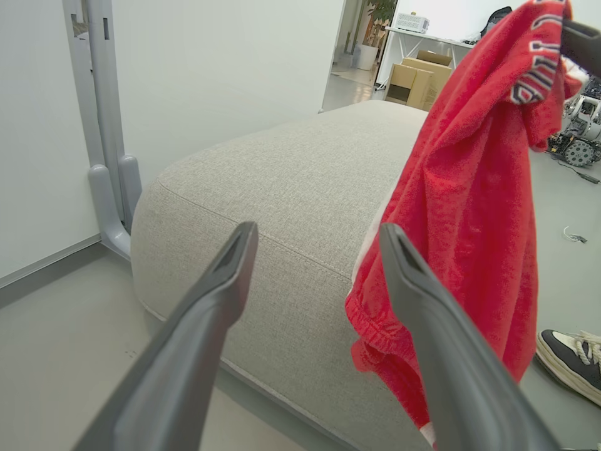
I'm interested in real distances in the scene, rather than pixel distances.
dist the spot at (185, 89) to the spot at (297, 386)	0.668 metres
point-to-point distance the spot at (525, 227)–the spot at (110, 229)	0.741 metres
depth of the spot at (525, 227)	0.137 metres
the spot at (110, 229) distance from viewpoint	0.670 metres
distance from camera to the spot at (185, 89)	0.710 metres
